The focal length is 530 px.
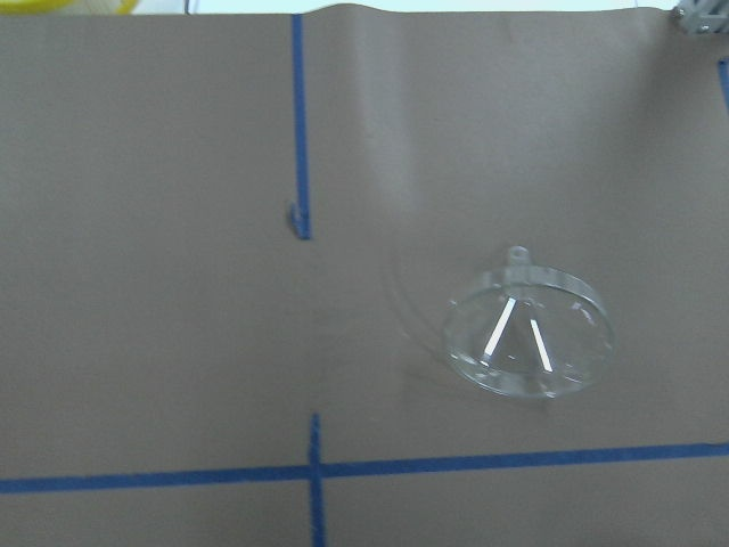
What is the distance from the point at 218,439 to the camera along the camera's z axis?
37.9 cm

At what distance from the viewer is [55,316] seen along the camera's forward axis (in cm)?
39.5

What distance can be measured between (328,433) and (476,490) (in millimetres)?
114

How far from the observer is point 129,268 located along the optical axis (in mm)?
407

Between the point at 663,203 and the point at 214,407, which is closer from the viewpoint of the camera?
the point at 214,407

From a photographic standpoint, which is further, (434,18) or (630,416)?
(434,18)

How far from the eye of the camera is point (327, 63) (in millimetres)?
474

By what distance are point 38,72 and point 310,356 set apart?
33.6 centimetres

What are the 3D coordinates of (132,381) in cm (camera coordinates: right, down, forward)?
(-16.9, 7.7, 38.6)

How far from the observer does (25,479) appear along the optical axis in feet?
1.198

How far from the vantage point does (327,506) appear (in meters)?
0.371

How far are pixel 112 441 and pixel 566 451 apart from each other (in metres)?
0.329

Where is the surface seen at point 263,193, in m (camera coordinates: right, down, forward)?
(-0.082, -0.067, 0.431)

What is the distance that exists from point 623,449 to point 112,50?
0.533 meters

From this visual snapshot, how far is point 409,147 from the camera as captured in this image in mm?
456

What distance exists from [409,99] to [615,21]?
0.221 m

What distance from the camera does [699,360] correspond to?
0.413m

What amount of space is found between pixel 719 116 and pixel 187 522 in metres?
0.551

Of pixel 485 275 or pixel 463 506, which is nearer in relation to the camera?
pixel 463 506

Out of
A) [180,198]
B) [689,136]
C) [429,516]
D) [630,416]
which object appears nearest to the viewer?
[429,516]

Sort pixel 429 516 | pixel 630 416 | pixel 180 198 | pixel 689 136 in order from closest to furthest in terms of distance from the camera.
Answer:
pixel 429 516
pixel 630 416
pixel 180 198
pixel 689 136

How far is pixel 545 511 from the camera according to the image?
1.241 ft

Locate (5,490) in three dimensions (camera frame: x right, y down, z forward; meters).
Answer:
(-0.248, 0.148, 0.363)
